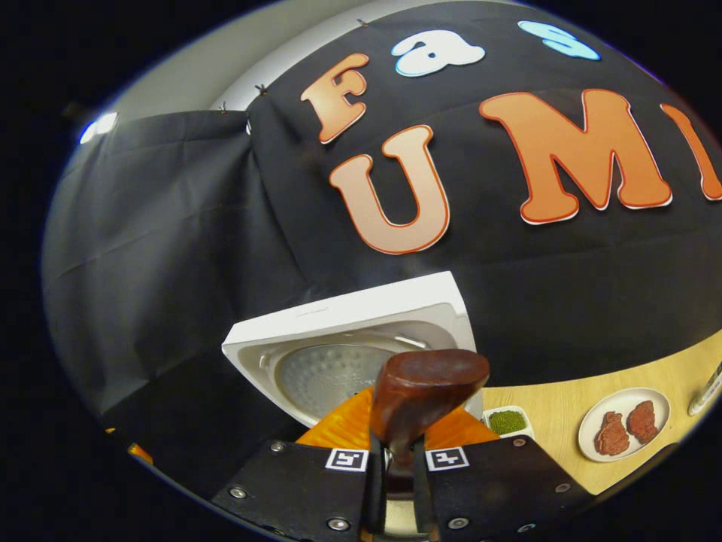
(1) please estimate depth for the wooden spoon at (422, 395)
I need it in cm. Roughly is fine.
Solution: 6
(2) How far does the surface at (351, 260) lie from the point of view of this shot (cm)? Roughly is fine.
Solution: 74
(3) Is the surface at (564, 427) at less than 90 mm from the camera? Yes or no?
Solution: No.
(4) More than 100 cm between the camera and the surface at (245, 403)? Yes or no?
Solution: No.
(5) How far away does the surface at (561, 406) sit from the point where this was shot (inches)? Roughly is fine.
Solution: 11
